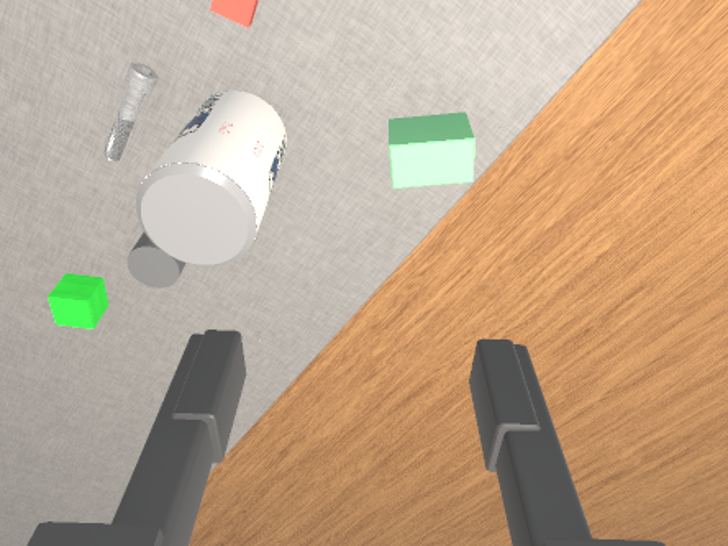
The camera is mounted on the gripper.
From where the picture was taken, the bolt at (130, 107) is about 0.36 metres away.
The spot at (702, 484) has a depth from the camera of 2.14 metres.
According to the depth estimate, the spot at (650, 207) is 1.39 metres from the camera.
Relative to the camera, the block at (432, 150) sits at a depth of 0.34 metres.
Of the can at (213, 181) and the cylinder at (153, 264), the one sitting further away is the cylinder.
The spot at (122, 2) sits 0.34 metres from the camera.
